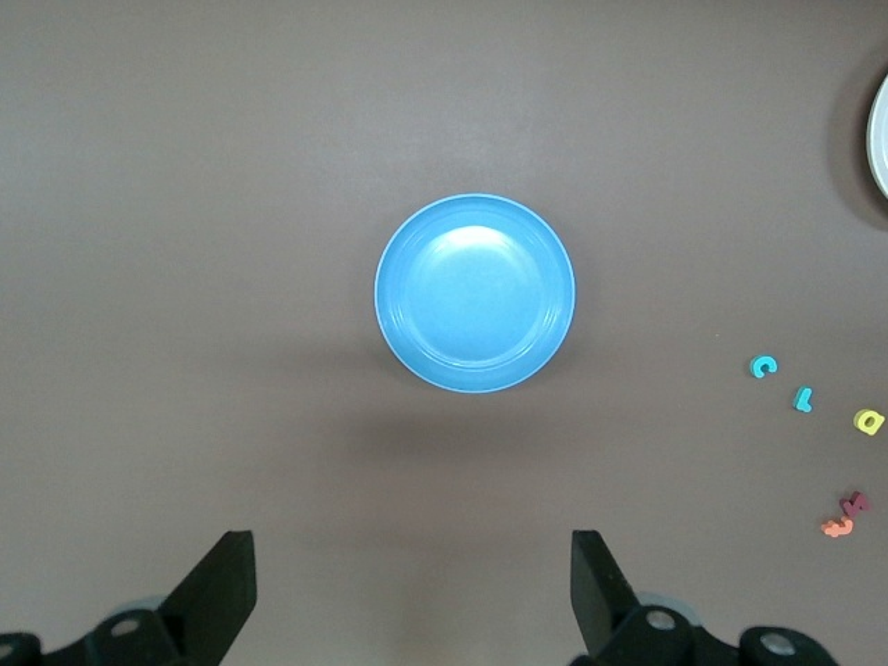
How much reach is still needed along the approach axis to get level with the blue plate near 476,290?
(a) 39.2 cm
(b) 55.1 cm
(a)
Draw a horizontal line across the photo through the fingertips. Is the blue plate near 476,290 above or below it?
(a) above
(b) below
(a)
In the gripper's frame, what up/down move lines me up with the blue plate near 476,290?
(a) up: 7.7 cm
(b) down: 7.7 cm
(a)
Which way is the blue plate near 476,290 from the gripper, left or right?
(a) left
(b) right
(b)
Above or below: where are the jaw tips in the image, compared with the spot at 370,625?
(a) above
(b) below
(a)
